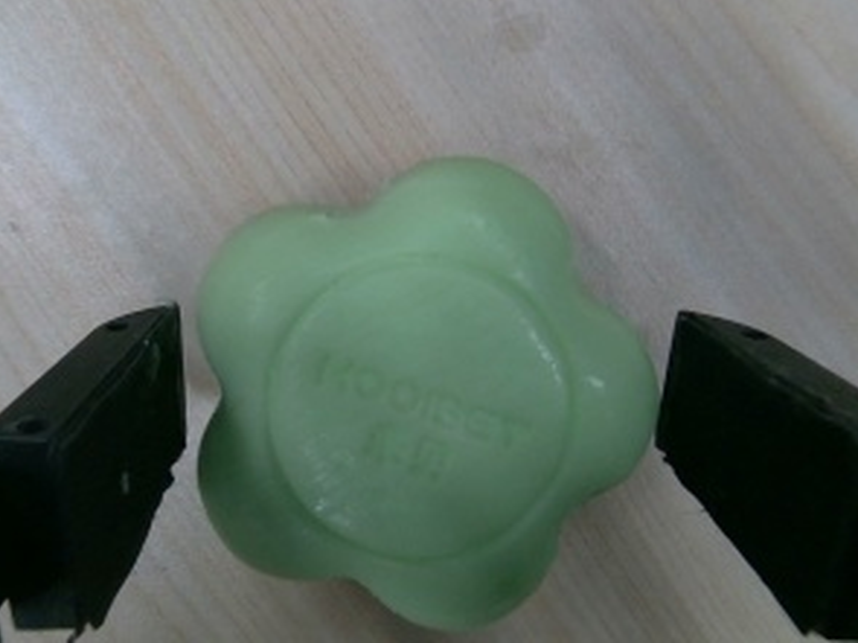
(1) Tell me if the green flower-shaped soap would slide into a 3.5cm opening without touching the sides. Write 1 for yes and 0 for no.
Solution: 0
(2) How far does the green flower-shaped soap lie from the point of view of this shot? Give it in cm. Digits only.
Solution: 8.0
